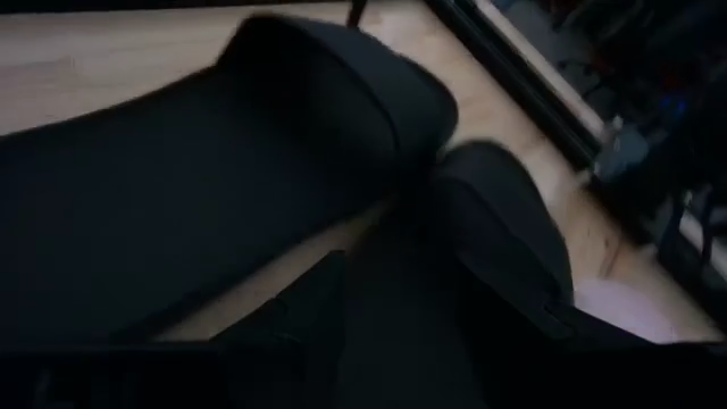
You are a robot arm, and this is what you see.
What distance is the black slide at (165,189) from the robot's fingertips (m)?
My estimate: 0.107m.

